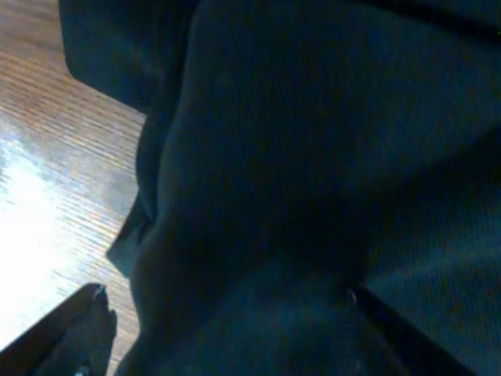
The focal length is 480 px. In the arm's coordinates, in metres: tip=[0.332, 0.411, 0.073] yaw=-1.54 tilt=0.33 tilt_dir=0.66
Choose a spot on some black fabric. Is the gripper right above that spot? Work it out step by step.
Black fabric: at (395, 42)
Where the gripper would land: (267, 195)
Error right in the image ≈ 0.037 m
Error up in the image ≈ 0.053 m
Image right, in the arm's axes = (cos(yaw), sin(yaw)) = (cos(-1.54), sin(-1.54)) = (0.031, -1.000)
Image up, in the arm's axes = (-sin(yaw), cos(yaw)) = (1.000, 0.031)
Move = error right × image right + error up × image up = 0.037 × (0.031, -1.000) + 0.053 × (1.000, 0.031) = (0.054, -0.035) m
Goal = tip + move = (0.332, 0.411) + (0.054, -0.035) = (0.386, 0.376) m
Distance to move = √(0.054² + (-0.035)²) = 0.064 m
Lined up (within 0.02 m)? 0.064 ≥ 0.02, so no
